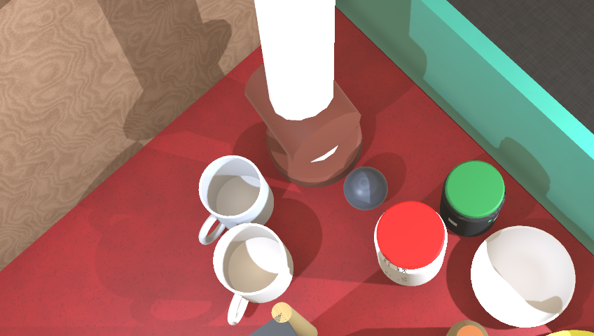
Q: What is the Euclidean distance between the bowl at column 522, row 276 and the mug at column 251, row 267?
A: 345 mm.
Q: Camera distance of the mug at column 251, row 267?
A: 1119 mm.
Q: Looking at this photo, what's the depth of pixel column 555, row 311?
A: 1039 mm.
